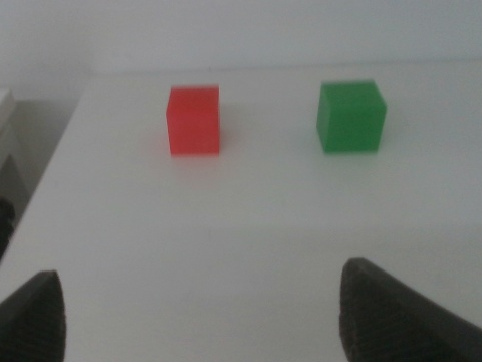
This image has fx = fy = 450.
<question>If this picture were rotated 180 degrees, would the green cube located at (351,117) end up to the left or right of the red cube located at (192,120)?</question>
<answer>left</answer>
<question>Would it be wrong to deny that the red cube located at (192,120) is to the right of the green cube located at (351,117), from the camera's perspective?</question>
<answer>no</answer>
